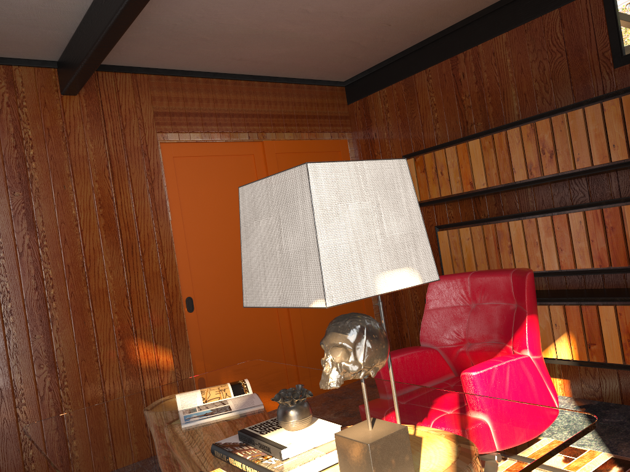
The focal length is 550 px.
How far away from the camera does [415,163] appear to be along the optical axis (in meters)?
3.85

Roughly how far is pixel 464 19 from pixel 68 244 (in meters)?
2.99

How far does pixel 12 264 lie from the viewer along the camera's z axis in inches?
124

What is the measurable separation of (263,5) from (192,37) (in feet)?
1.79

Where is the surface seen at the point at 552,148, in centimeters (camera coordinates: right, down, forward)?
(132, -49, 304)

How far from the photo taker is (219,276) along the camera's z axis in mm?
3984

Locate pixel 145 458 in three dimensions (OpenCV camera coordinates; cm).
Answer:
(-52, 69, 169)

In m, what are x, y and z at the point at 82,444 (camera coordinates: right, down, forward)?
(-0.82, 0.74, 1.93)

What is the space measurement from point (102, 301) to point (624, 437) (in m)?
3.04

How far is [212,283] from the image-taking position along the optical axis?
3943mm

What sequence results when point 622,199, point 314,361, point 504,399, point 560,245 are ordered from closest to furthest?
1. point 504,399
2. point 622,199
3. point 560,245
4. point 314,361

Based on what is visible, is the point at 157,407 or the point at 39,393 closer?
the point at 157,407

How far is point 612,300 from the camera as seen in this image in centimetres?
290

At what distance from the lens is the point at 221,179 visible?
4.07 metres

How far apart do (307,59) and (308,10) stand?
2.80 ft

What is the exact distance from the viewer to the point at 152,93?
3766 millimetres

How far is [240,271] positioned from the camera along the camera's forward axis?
409cm

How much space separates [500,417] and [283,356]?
2803mm

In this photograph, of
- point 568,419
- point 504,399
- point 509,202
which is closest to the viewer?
point 568,419

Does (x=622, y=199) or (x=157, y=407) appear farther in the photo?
(x=622, y=199)

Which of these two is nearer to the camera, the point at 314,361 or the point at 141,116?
the point at 141,116

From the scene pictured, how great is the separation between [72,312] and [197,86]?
1.79 meters

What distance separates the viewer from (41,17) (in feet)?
9.23
